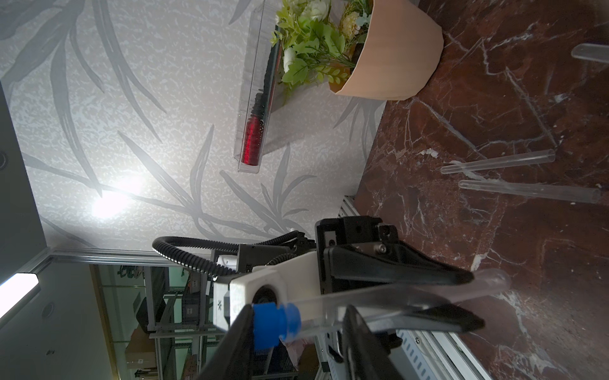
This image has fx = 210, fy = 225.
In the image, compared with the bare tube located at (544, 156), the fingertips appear lower.
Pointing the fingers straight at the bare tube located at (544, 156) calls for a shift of 31 cm to the right and 1 cm up.
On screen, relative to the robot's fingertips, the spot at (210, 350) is lower.
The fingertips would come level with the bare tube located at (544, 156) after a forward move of 20 cm.
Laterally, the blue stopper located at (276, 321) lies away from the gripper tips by 1 cm to the left.
